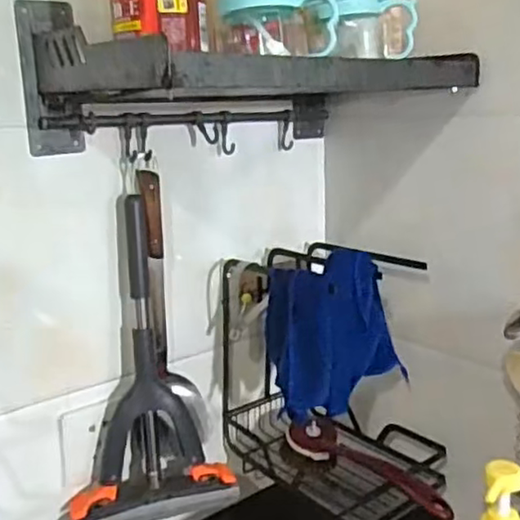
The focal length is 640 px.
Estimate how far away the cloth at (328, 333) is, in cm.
73.9
